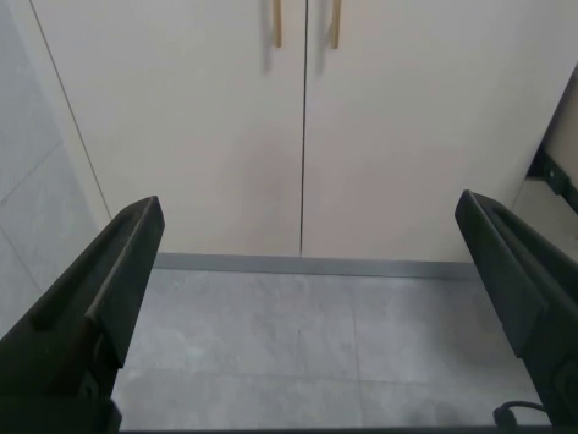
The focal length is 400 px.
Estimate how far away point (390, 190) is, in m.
0.74
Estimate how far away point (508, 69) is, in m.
0.58
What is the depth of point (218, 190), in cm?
75.8
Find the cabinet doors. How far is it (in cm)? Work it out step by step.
Position in the image: (295, 111)
Edges: (78, 127), (302, 127)
Apparent span = 302 − 78 = 224 px
Real span ≈ 38.5 cm
Depth = focal length × real span / apparent span = 400 × 38.5 / 224 = 68.8 cm
